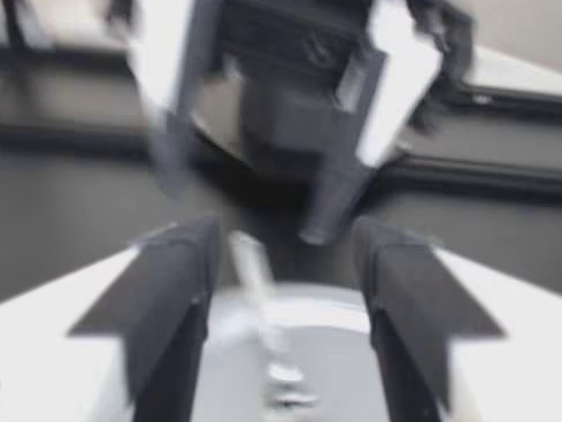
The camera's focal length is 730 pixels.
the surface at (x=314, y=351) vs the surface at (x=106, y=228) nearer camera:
the surface at (x=314, y=351)
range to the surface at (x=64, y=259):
55.3 centimetres
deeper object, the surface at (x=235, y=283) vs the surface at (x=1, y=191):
the surface at (x=1, y=191)
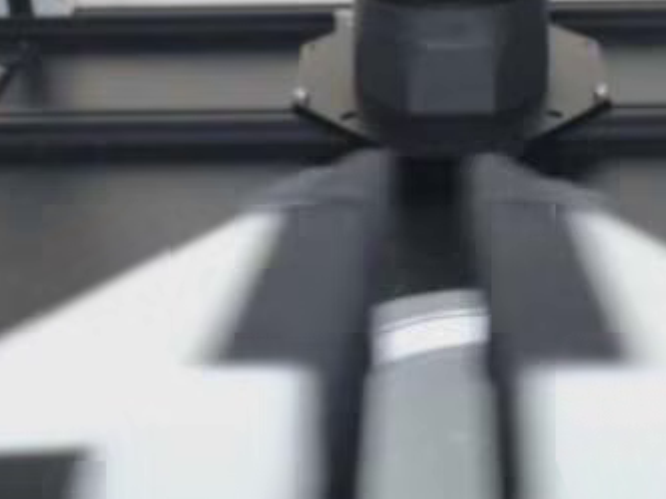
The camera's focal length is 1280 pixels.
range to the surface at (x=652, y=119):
78.3 centimetres
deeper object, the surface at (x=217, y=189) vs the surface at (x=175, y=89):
the surface at (x=175, y=89)
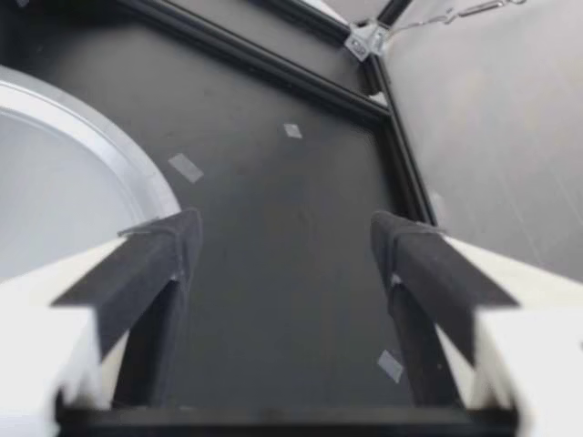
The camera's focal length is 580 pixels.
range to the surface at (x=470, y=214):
64.2 centimetres
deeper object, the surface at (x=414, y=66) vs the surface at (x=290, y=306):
the surface at (x=414, y=66)
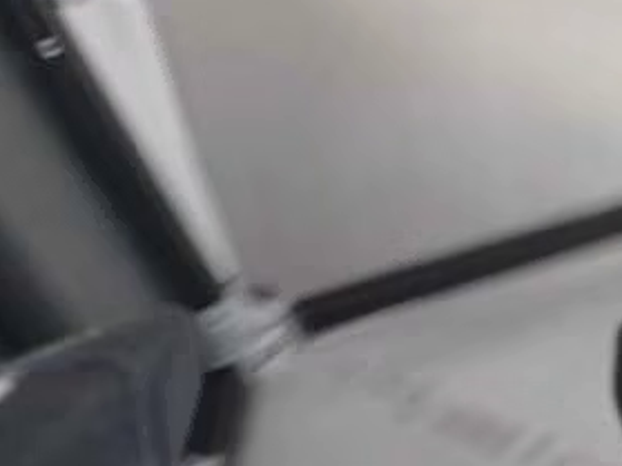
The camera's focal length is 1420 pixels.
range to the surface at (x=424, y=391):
82.8 centimetres
